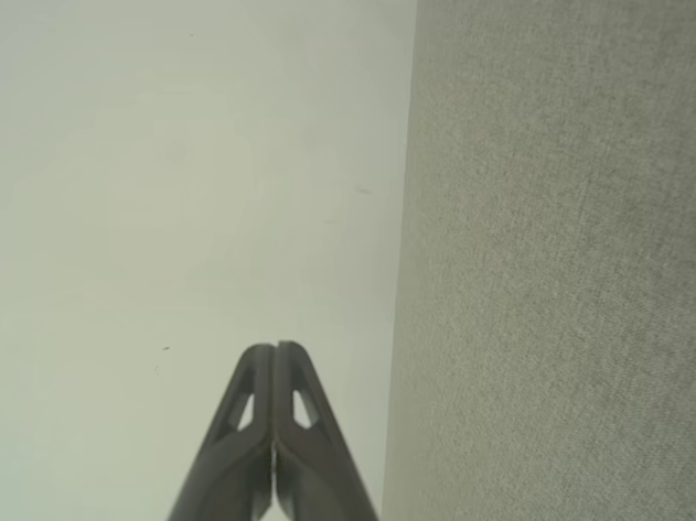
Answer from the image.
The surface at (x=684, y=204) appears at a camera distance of 166 millimeters.
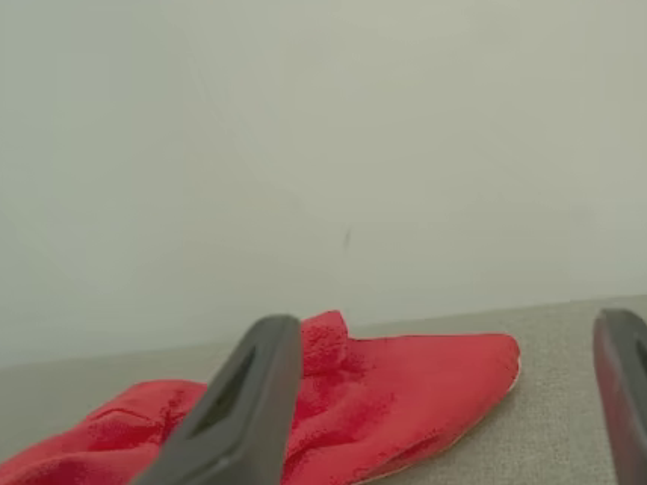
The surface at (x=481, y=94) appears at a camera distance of 539 millimeters.
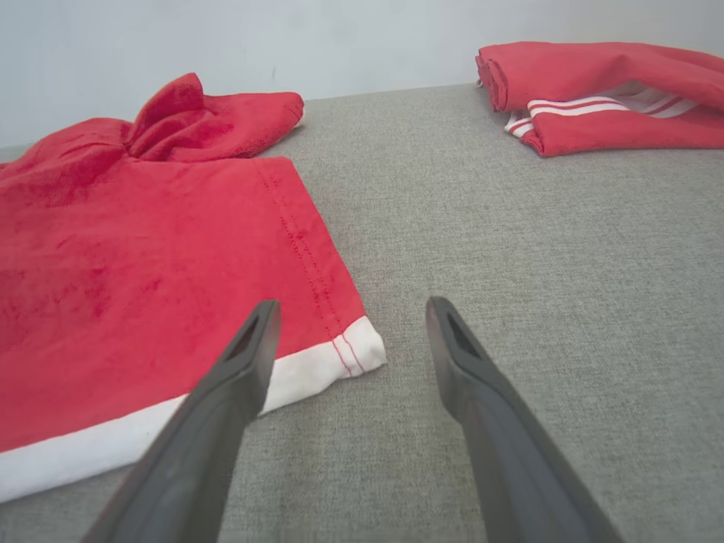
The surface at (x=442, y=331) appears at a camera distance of 96 millimeters.
